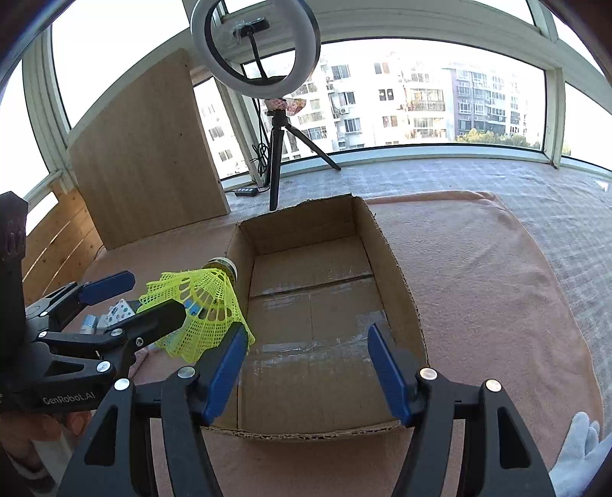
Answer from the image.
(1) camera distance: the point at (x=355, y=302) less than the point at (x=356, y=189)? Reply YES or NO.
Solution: YES
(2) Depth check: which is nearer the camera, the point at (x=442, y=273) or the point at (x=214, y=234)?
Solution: The point at (x=442, y=273)
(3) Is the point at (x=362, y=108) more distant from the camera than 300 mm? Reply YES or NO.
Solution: YES
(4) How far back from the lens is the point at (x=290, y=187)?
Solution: 512 mm
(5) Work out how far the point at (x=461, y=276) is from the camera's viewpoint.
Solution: 239 mm
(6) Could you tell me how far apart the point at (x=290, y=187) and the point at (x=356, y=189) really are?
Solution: 155 mm
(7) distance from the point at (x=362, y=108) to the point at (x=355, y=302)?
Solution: 475 mm
